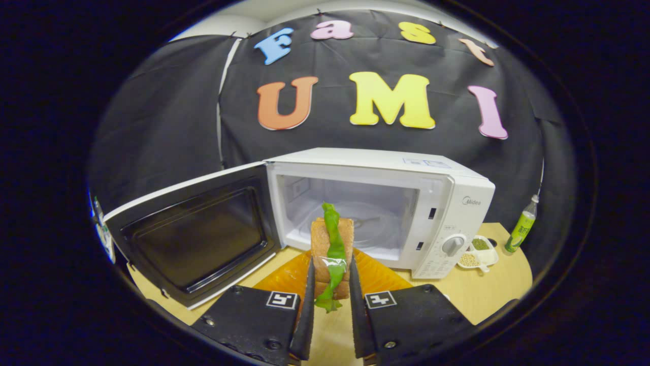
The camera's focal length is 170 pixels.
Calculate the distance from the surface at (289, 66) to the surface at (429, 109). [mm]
652

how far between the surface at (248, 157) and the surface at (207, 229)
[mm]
579

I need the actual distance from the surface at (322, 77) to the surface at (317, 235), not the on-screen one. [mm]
734

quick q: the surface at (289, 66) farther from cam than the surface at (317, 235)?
yes

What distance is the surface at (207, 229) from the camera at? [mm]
203

